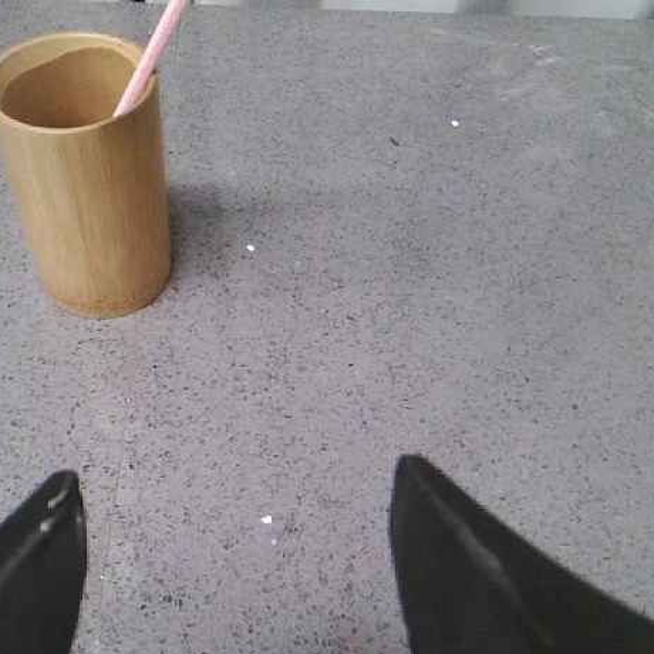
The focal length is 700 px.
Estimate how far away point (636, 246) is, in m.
0.453
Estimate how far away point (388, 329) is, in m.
0.404
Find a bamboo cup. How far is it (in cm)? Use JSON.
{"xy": [84, 169], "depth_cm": 31.4}
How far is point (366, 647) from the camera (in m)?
0.296
